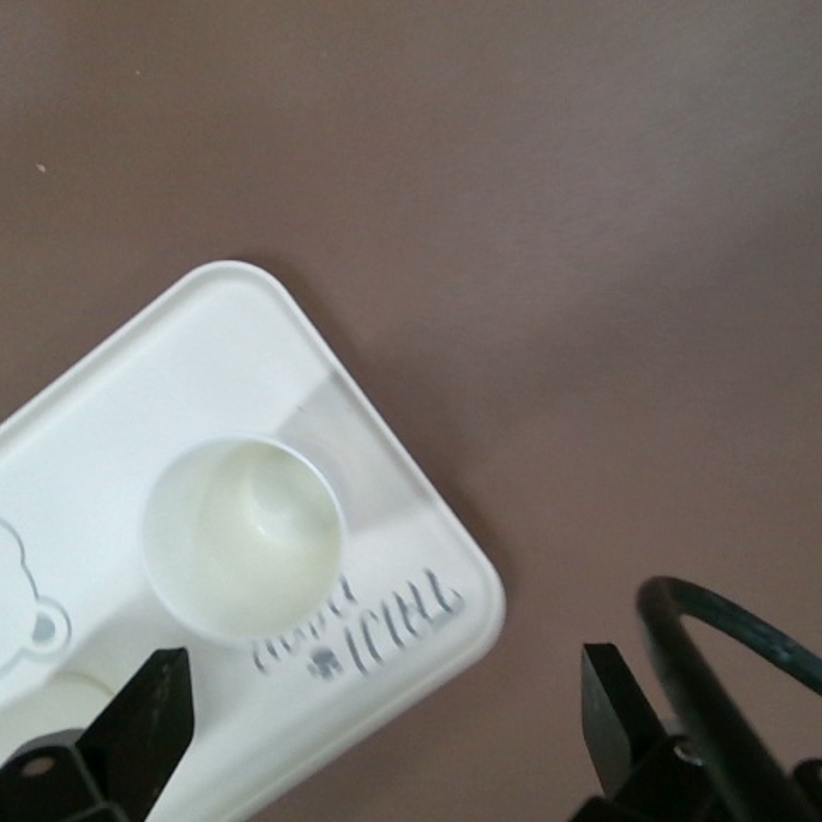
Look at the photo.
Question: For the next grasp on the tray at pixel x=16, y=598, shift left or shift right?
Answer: left

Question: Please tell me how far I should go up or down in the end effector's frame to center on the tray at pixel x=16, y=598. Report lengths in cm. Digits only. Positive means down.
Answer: 5.3

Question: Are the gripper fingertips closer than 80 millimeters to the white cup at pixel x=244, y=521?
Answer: No

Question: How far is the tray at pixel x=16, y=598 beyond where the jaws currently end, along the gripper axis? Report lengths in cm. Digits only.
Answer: 16.5

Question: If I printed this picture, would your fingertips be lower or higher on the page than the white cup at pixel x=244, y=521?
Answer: Lower

